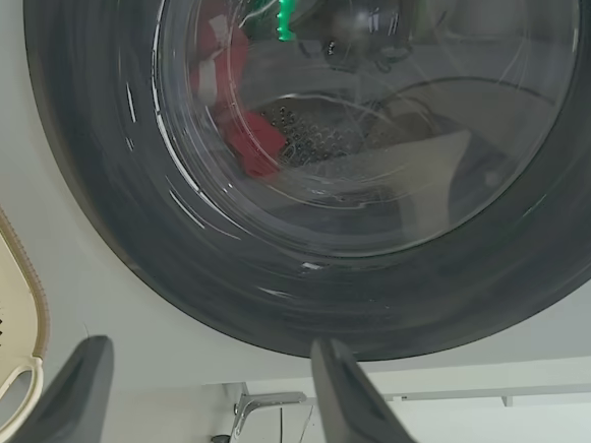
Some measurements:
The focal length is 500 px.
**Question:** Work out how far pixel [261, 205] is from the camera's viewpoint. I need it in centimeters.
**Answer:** It's 43.3 centimeters away.

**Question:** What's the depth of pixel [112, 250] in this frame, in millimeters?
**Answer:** 425 millimeters or so.

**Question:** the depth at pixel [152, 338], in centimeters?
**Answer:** Around 51.2 centimeters.

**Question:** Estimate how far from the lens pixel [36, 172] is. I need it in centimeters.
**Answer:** Close to 42.4 centimeters.

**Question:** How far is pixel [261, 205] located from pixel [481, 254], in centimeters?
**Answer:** It's about 17.9 centimeters.

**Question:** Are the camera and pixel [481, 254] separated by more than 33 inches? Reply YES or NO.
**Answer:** NO

